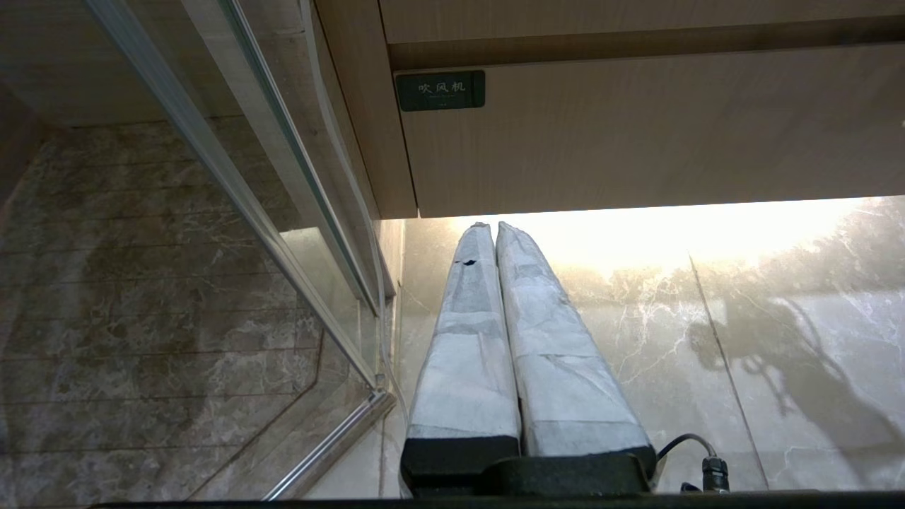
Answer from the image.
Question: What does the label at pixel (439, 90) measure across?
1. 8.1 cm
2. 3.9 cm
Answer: 2

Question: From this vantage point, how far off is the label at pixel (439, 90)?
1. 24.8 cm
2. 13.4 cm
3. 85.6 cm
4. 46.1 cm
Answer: 4

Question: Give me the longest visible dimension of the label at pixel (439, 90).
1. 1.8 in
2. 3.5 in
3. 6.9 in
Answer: 2

